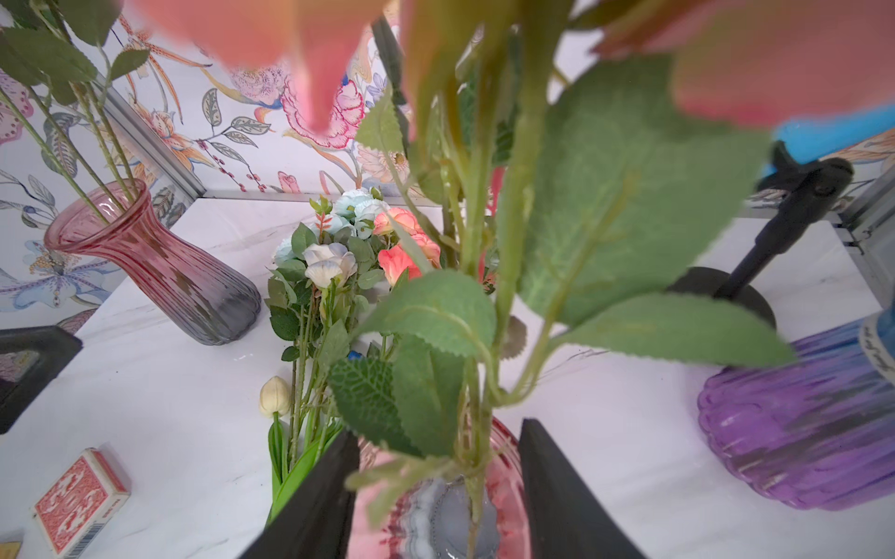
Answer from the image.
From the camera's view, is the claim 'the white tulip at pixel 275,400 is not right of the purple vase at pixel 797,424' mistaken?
No

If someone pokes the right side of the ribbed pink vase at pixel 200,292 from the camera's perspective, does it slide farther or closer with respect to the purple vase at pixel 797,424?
Farther

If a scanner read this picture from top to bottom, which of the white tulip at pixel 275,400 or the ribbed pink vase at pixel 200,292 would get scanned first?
The ribbed pink vase

